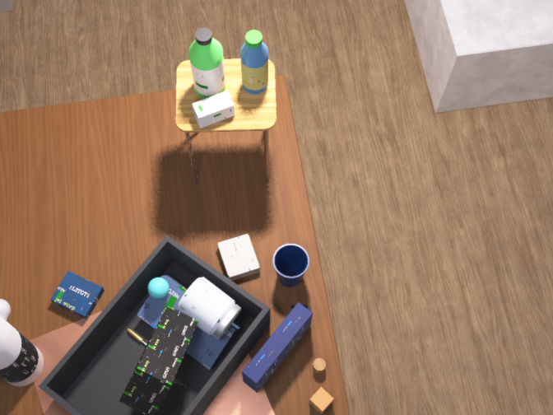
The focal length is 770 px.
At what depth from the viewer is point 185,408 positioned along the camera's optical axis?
5.009 ft

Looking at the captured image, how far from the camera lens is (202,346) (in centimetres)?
153.0

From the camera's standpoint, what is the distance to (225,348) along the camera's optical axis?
1.535 metres

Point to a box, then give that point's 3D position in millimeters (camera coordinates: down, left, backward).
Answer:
(77,295), at (184, 416, -1597)

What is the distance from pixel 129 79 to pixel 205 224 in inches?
42.70

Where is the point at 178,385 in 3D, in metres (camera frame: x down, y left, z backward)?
(0.360, 0.197, -1.544)

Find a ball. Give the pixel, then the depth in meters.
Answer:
(158,288), 1.516 meters

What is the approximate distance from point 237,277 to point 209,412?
283 mm

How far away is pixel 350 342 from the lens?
224.2cm

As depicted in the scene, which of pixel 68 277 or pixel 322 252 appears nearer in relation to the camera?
pixel 68 277

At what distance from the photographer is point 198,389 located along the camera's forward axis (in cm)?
154.2

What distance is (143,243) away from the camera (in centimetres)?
167.2

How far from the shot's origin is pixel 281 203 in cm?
171.4

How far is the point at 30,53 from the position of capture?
2645 mm

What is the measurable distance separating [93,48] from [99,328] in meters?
1.432

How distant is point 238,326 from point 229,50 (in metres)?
1.358

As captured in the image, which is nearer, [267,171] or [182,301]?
[182,301]

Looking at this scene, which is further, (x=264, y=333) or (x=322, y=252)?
(x=322, y=252)

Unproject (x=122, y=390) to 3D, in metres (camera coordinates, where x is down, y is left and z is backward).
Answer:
(0.369, 0.311, -1.539)

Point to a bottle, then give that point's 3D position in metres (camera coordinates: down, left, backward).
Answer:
(0, 348), at (0.248, 0.485, -1.335)
